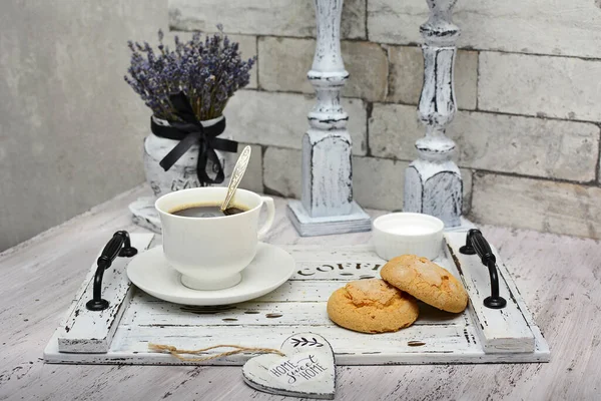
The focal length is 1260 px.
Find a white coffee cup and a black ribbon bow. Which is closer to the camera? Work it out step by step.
White coffee cup: pixel (211, 236), depth ≈ 113.2 cm
Black ribbon bow: pixel (193, 136), depth ≈ 137.7 cm
Compare the depths: 113.2 < 137.7
Closer: white coffee cup
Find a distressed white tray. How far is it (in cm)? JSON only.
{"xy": [301, 317], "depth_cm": 115.1}
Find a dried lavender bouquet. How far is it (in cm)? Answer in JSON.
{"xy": [188, 74], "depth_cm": 134.9}
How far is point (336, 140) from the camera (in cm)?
139.5
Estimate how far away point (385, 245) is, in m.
1.274
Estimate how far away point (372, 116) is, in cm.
146.5
